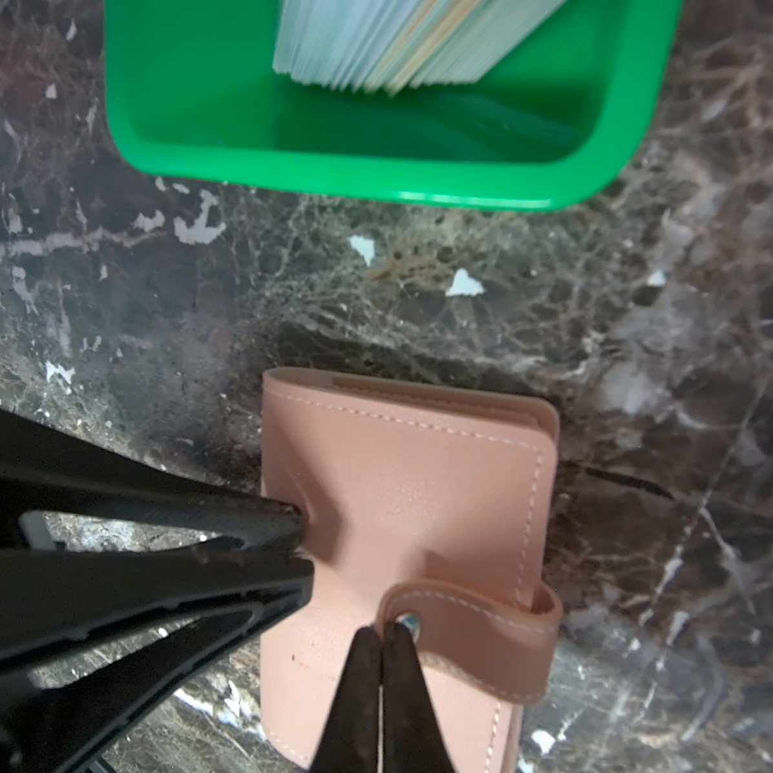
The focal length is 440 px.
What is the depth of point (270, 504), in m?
0.110
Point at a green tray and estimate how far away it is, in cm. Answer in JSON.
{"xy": [247, 114], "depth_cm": 10.7}
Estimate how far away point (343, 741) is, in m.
0.062
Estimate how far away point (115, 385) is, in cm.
16.3
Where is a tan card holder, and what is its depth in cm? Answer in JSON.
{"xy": [413, 471], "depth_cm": 9.8}
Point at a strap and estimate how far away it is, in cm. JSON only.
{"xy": [482, 639], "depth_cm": 9.4}
